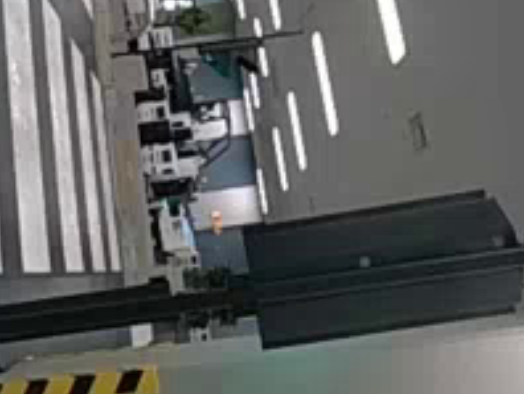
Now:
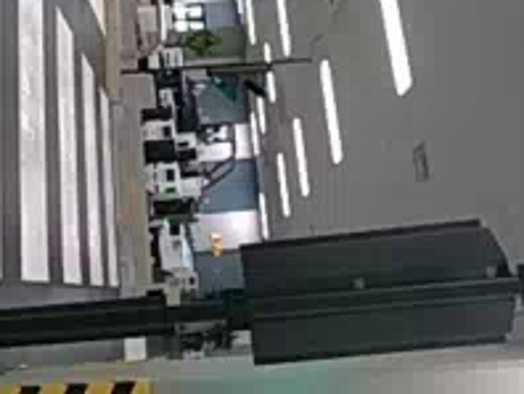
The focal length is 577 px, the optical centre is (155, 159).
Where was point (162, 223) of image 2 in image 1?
[161, 205]
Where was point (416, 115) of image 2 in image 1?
[411, 85]
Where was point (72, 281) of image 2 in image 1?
[75, 269]
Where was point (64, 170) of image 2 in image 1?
[60, 158]
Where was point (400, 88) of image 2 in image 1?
[394, 57]
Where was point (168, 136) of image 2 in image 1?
[162, 117]
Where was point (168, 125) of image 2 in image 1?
[161, 106]
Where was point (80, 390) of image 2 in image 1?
[88, 381]
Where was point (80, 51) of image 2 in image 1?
[69, 36]
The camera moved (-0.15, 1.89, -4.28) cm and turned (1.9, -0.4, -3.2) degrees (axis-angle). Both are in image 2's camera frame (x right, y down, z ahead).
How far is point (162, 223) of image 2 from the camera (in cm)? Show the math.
Same point in image 1: (161, 205)
Lens distortion: small
Corrected for the turn = (161, 205) rotated by (-1.9, 0.4, 3.2) degrees = (162, 225)
Shift in y = 225 − 223 = 2 px, too small to triangulate
Depth by eye ≈ 713.8 cm
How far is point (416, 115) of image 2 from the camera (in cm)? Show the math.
Same point in image 1: (411, 85)
Lens distortion: small
Corrected for the turn = (411, 85) rotated by (-1.9, 0.4, 3.2) degrees = (418, 119)
Shift in y = 119 − 115 = 4 px, too small to triangulate
Depth by eye ≈ 397.3 cm
